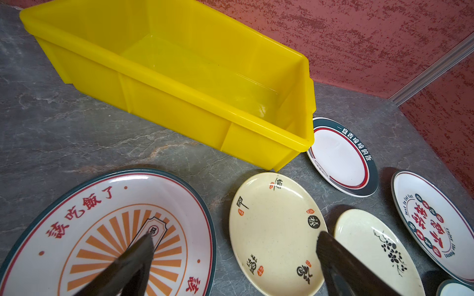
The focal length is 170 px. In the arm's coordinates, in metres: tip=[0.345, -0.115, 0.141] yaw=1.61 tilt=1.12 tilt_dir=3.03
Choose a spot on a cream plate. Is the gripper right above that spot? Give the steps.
Cream plate: pixel (277, 224)
Spot straight below the gripper: (202, 260)
Gap right in the picture ≈ 0.107 m
Gap up in the picture ≈ 0.044 m
Picture right, in the arm's axes = (cos(yaw), sin(yaw)) = (cos(1.61), sin(1.61)) = (-0.039, 0.999)
Picture up, in the arm's axes = (-sin(yaw), cos(yaw)) = (-0.999, -0.039)
Move = gap right × picture right + gap up × picture up = 0.107 × (-0.039, 0.999) + 0.044 × (-0.999, -0.039) = (-0.048, 0.105) m
Target = tip + move = (0.345, -0.115) + (-0.048, 0.105) = (0.297, -0.010) m
Length of the move = √((-0.048)² + 0.105²) = 0.115 m
Lined up (within 0.02 m)? 0.115 ≥ 0.02, so no
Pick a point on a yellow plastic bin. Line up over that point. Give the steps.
Yellow plastic bin: pixel (165, 59)
Spot straight below the gripper: (202, 260)
Gap right in the picture ≈ -0.114 m
Gap up in the picture ≈ 0.337 m
Picture right, in the arm's axes = (cos(yaw), sin(yaw)) = (cos(1.61), sin(1.61)) = (-0.039, 0.999)
Picture up, in the arm's axes = (-sin(yaw), cos(yaw)) = (-0.999, -0.039)
Move = gap right × picture right + gap up × picture up = -0.114 × (-0.039, 0.999) + 0.337 × (-0.999, -0.039) = (-0.332, -0.127) m
Target = tip + move = (0.345, -0.115) + (-0.332, -0.127) = (0.013, -0.242) m
Length of the move = √((-0.332)² + (-0.127)²) = 0.355 m
Lined up to begin with (within 0.02 m)? 0.355 ≥ 0.02, so no
